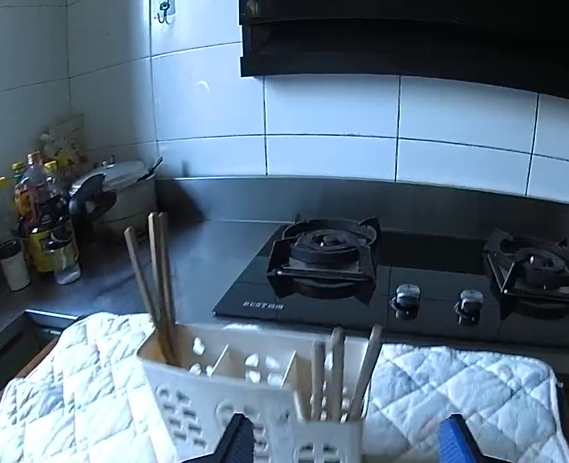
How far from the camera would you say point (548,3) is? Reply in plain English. The camera is separated from point (548,3) by 68.1 centimetres.
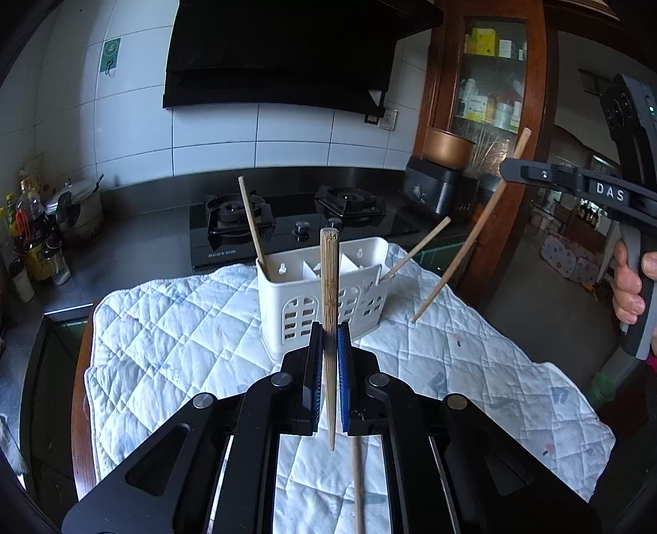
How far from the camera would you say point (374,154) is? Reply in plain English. The camera is separated from point (374,154) by 117.0 centimetres.
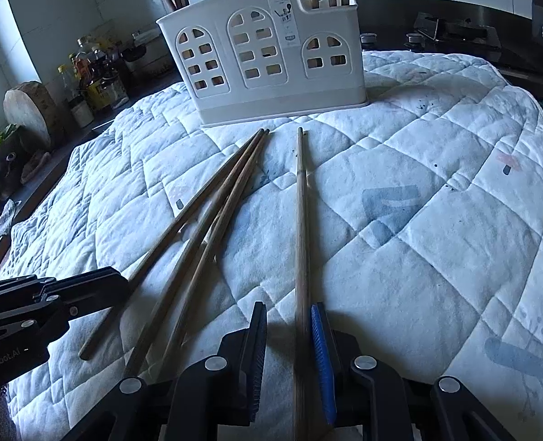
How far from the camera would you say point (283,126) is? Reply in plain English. The camera is separated from point (283,126) by 26.3 centimetres.
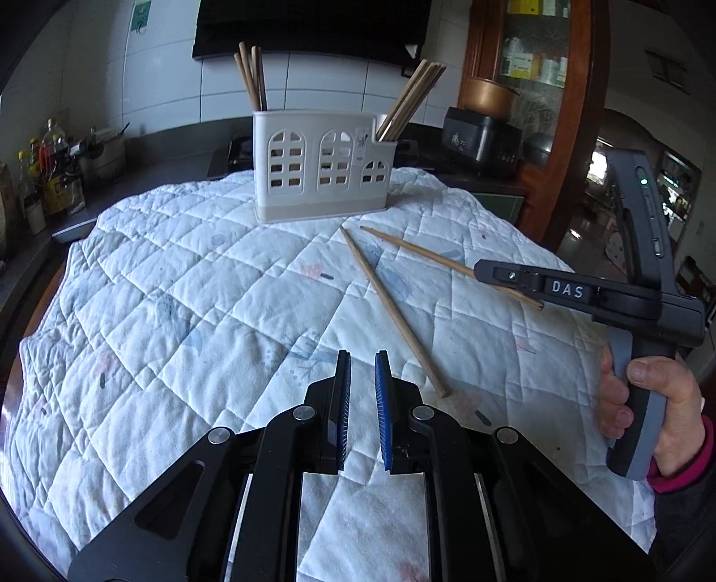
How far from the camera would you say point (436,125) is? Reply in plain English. The camera is separated from point (436,125) by 117.5 centimetres.
